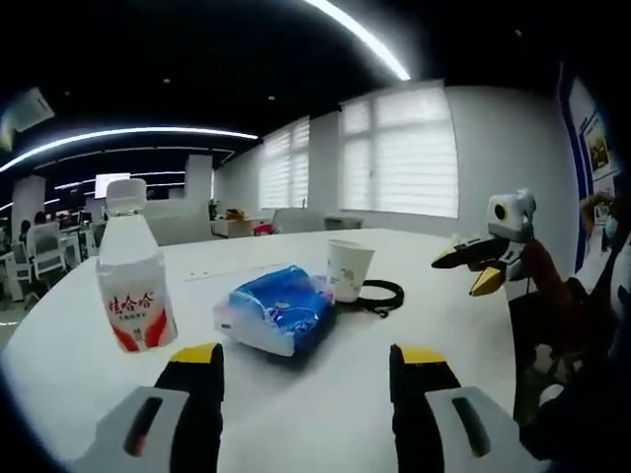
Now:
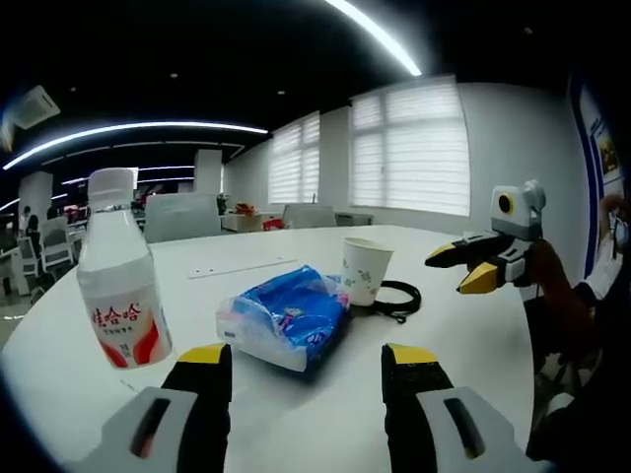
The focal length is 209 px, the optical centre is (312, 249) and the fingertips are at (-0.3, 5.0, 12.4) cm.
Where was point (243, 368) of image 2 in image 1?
[236, 356]
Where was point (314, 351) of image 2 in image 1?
[300, 337]
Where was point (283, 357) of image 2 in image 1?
[273, 344]
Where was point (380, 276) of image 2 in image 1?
[362, 274]
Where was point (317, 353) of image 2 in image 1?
[304, 340]
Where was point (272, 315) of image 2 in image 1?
[264, 307]
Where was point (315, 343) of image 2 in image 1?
[302, 331]
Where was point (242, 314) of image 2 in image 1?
[237, 307]
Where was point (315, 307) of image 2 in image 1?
[302, 302]
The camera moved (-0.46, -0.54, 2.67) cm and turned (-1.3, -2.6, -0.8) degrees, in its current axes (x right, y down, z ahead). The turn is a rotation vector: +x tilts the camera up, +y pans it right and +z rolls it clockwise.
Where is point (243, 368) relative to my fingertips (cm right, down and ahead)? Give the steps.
Match in image 1: (236, 356)
Lens distortion: too large to triangulate
Depth ~ 17.5 cm
Right of the camera ~ -6.9 cm
Down from the camera ~ 11.7 cm
Offset = (right, down, depth) - fingertips = (-6.9, 11.7, 17.5) - (-0.3, 5.0, 12.4) = (-6.6, 6.7, 5.1) cm
Would the fingertips close on that exact spot? no
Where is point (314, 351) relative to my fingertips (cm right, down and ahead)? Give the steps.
Match in image 1: (300, 337)
Lens distortion: too large to triangulate
Depth ~ 15.6 cm
Right of the camera ~ 0.1 cm
Down from the camera ~ 8.2 cm
Offset = (right, down, depth) - fingertips = (0.1, 8.2, 15.6) - (-0.3, 5.0, 12.4) = (0.4, 3.2, 3.2) cm
Would the fingertips close on that exact spot? no
